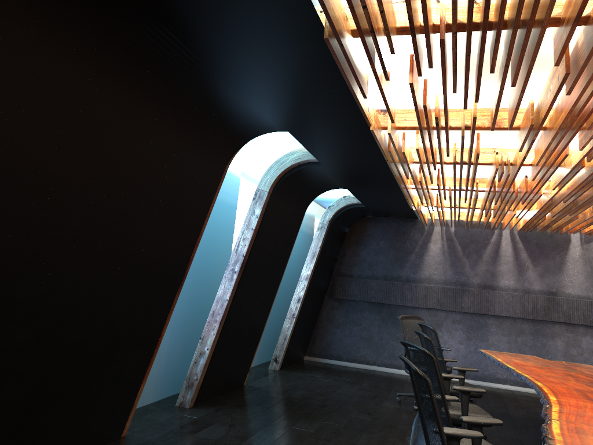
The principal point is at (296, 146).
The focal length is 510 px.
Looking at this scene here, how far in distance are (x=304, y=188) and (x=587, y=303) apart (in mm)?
6088

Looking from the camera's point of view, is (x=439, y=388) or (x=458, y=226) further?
(x=458, y=226)

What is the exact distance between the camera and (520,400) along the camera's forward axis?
27.9 feet

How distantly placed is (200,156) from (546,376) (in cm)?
457

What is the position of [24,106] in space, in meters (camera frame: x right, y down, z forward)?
(-1.54, -0.22, 2.88)

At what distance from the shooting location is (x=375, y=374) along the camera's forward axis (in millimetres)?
9652

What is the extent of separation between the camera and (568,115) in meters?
3.62

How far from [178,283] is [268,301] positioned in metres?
2.84

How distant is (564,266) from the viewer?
968cm

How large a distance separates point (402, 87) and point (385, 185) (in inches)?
100

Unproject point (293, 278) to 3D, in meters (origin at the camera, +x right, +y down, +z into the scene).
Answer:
(-0.07, 2.97, 11.43)

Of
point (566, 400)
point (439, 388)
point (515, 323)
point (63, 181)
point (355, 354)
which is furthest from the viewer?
point (355, 354)

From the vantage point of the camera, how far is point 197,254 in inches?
283

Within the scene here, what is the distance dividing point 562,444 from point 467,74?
7.38 ft

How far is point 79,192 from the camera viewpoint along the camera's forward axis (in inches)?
136

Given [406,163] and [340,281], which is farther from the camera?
[340,281]

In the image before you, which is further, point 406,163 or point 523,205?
point 523,205

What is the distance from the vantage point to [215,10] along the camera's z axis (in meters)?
2.91

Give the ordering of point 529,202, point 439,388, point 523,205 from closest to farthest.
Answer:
1. point 439,388
2. point 529,202
3. point 523,205

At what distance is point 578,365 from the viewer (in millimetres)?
7073

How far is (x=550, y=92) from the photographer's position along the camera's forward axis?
344 centimetres

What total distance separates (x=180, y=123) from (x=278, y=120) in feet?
3.20

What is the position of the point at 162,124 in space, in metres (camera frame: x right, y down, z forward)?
(-1.07, -0.18, 4.05)
